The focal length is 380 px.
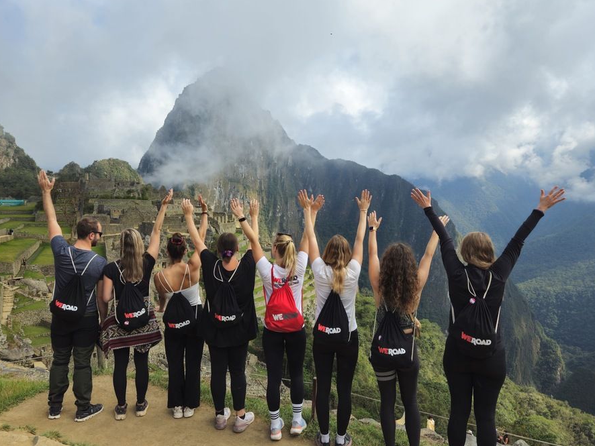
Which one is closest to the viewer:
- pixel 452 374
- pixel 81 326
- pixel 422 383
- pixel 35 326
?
pixel 452 374

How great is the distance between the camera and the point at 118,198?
32.7 meters

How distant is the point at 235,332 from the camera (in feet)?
12.4

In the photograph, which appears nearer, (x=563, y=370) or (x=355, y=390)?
(x=355, y=390)

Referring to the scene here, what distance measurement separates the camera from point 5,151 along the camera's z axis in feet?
232

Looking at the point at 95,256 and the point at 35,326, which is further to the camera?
the point at 35,326

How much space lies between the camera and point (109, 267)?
403 centimetres

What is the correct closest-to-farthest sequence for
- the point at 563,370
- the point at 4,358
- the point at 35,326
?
the point at 4,358, the point at 35,326, the point at 563,370

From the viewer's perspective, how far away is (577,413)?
28.2 m

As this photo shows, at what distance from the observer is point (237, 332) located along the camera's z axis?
3779 mm

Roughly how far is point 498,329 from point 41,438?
3.92m

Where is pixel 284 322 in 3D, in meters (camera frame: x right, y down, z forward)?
(-0.12, 0.95, 3.58)

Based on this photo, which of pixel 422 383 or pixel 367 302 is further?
pixel 367 302

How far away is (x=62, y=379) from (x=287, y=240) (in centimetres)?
299

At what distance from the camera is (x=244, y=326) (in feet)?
12.5

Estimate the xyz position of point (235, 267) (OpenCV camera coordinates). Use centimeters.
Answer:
(-61, 44, 379)

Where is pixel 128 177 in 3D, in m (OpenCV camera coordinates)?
(-29.23, -7.82, 67.14)

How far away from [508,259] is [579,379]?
7237 cm

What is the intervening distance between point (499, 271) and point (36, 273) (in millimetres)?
22307

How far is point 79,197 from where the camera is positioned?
3366 centimetres

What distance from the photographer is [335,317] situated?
136 inches

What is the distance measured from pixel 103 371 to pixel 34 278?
14776 millimetres

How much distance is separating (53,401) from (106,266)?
1.68 m
